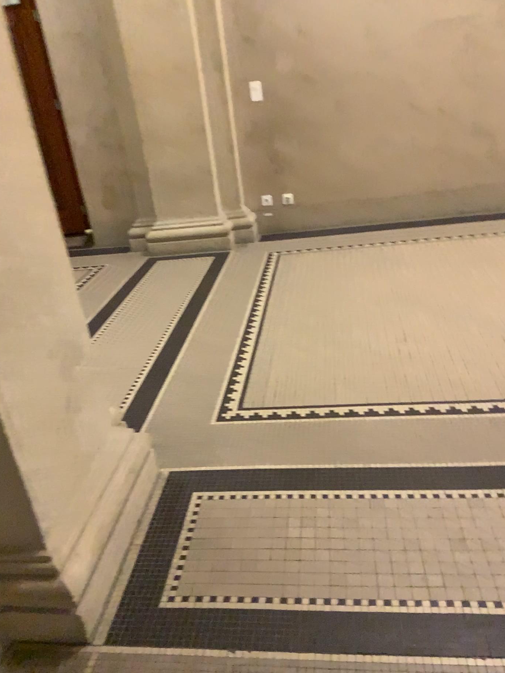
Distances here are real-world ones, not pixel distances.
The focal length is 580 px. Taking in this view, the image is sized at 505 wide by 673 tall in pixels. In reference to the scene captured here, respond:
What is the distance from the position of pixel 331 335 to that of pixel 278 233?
2.01 meters

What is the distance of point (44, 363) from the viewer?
5.27ft

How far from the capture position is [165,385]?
277 centimetres

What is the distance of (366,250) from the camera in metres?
4.28

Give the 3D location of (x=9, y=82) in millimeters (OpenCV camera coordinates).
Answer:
(-605, -632, 1439)

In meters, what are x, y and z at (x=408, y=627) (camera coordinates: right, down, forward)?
(0.39, 0.73, 1.48)

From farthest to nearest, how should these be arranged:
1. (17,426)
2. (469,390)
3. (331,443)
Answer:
(469,390) > (331,443) > (17,426)

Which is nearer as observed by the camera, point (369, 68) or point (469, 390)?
point (469, 390)

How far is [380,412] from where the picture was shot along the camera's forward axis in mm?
2356

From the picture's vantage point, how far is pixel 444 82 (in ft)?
14.7

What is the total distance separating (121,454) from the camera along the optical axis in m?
1.99

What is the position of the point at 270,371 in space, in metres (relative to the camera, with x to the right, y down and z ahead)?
(0.09, 0.17, 2.78)

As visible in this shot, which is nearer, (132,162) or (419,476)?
(419,476)

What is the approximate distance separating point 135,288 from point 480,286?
7.44 feet

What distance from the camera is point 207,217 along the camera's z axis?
4928 mm

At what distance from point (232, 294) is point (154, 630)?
247 centimetres

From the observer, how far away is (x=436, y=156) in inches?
186

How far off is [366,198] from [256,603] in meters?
3.96

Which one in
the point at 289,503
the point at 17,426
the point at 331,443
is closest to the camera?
the point at 17,426

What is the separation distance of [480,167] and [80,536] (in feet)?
14.1

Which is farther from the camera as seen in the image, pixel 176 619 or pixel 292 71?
pixel 292 71

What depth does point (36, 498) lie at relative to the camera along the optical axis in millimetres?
1518

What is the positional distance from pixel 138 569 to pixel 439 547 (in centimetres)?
89
